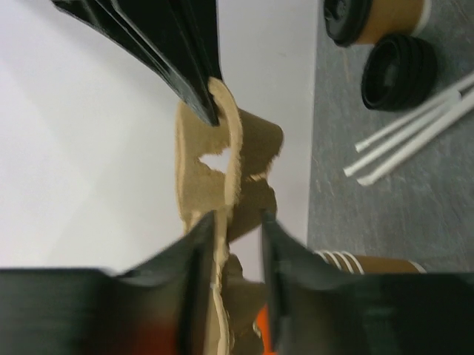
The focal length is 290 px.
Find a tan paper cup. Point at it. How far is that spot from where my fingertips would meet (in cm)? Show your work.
Where the fingertips would meet: at (238, 214), depth: about 14.9 cm
Tan paper cup: at (354, 21), depth: about 33.6 cm
Ahead = object depth - fingertip depth = 33.6 - 14.9 = 18.7 cm
Right of the fingertips: about 13.4 cm
Down from the fingertips: about -20.2 cm
Distance = sqrt(ahead^2 + right^2 + down^2) = sqrt(18.7^2 + 13.4^2 + (-20.2)^2) = 30.6 cm
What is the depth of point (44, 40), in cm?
62.1
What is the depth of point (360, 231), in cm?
48.4
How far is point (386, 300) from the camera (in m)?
0.031
